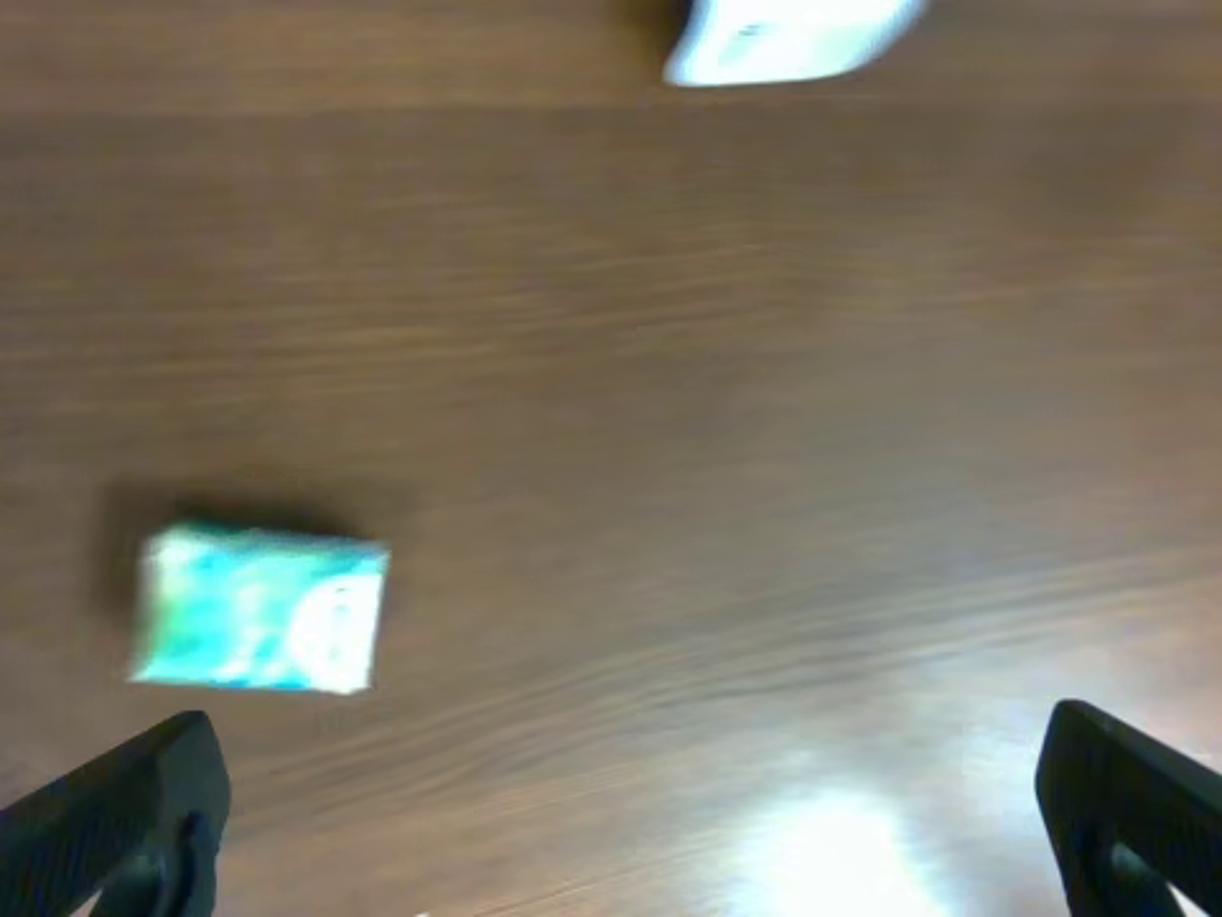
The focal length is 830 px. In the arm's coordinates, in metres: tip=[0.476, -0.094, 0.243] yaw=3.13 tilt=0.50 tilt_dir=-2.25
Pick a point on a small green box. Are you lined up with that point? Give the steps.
Small green box: at (260, 599)
Spot straight below the gripper: (433, 501)
Gap right in the picture ≈ -0.062 m
Gap up in the picture ≈ -0.029 m
Picture right, in the arm's axes = (cos(yaw), sin(yaw)) = (cos(3.13), sin(3.13)) = (-1.000, 0.012)
Picture up, in the arm's axes = (-sin(yaw), cos(yaw)) = (-0.012, -1.000)
Move = gap right × picture right + gap up × picture up = -0.062 × (-1.000, 0.012) + (-0.029) × (-0.012, -1.000) = (0.062, 0.028) m
Target = tip + move = (0.476, -0.094) + (0.062, 0.028) = (0.538, -0.066) m
Length of the move = √(0.062² + 0.028²) = 0.068 m
Lined up (within 0.02 m)? 0.068 ≥ 0.02, so no
